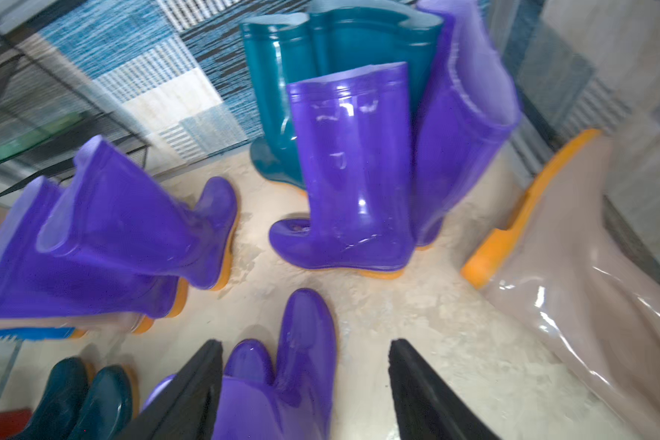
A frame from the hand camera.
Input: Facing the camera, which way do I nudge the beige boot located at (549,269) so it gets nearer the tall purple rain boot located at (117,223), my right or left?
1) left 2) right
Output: 2
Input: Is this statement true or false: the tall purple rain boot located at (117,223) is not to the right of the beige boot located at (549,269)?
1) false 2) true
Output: 2
